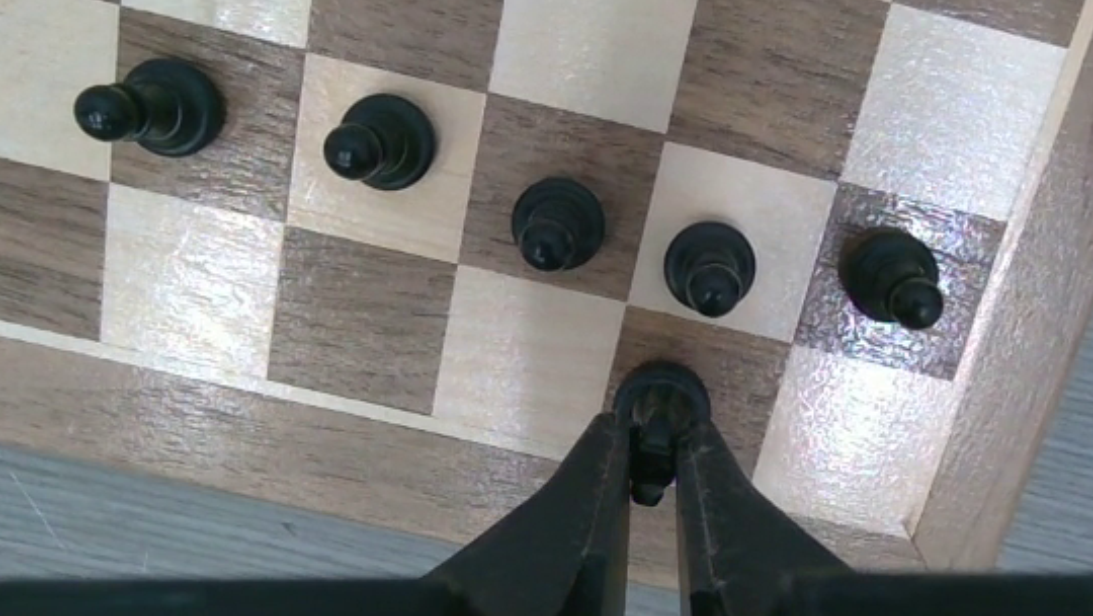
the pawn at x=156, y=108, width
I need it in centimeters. 1.5 centimeters
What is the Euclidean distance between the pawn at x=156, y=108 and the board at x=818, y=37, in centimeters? 10.6 centimeters
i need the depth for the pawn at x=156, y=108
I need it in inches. 5.3 inches
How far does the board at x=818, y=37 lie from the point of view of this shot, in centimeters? 14.3 centimeters
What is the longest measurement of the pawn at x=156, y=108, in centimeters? 2.3 centimeters
